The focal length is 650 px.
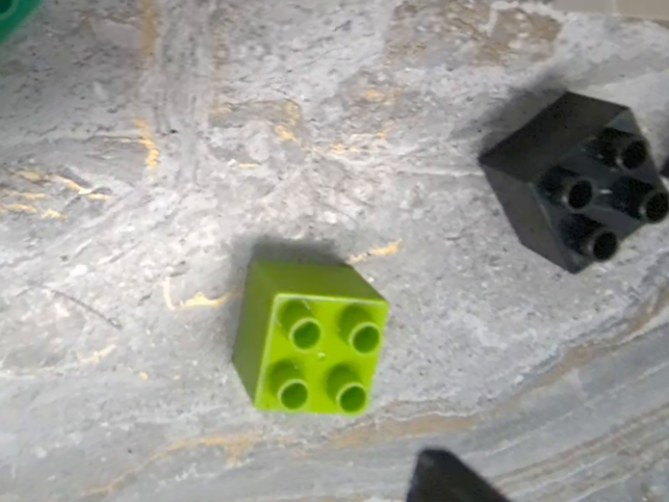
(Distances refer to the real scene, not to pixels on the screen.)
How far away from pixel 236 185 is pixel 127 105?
37 mm

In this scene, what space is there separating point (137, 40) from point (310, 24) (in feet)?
0.15

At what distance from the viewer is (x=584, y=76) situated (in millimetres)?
212

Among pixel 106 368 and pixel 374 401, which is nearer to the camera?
pixel 106 368

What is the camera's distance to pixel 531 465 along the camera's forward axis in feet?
0.85

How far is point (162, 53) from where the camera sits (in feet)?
0.51

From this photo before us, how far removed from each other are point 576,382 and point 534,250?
5.4 centimetres

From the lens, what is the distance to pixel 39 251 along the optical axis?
0.16 meters

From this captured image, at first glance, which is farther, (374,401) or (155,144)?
(374,401)

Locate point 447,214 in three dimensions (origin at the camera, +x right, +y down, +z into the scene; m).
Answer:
(0.029, -0.011, 0.210)

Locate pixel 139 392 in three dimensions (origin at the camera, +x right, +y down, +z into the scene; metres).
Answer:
(-0.056, 0.039, 0.189)

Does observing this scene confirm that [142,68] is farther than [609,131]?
No

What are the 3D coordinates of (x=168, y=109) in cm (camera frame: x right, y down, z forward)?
(-4.2, -3.4, 16.3)

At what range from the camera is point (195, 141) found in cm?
16.9

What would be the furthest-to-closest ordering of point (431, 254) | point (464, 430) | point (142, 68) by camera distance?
point (464, 430) → point (431, 254) → point (142, 68)

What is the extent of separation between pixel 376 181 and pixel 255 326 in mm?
51

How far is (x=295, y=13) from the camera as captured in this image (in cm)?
16.8

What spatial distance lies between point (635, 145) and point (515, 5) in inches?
1.73

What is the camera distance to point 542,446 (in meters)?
0.26

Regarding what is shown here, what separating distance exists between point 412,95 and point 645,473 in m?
0.16

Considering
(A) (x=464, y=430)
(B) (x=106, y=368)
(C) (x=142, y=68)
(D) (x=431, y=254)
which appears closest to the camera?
(C) (x=142, y=68)

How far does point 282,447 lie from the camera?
0.22m

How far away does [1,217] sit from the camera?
0.503 feet
